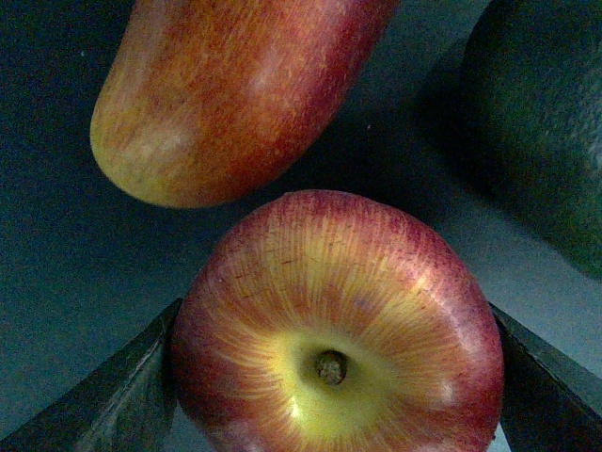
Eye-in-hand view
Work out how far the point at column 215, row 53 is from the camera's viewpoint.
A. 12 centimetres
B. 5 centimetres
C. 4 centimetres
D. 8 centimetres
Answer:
D.
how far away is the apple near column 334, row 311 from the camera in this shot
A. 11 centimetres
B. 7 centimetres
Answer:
B.
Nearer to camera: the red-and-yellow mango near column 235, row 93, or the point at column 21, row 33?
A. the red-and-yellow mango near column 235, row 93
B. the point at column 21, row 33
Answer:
A.
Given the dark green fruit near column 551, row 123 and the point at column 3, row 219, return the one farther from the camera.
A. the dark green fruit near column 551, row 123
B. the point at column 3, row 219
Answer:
B.
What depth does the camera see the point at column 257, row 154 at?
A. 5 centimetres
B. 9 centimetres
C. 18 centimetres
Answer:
B.
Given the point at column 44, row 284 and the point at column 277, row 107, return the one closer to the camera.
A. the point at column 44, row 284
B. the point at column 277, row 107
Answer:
B.
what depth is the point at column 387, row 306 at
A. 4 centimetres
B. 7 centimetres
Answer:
B.
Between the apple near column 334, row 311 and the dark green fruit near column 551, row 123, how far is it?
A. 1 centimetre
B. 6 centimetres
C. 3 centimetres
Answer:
B.
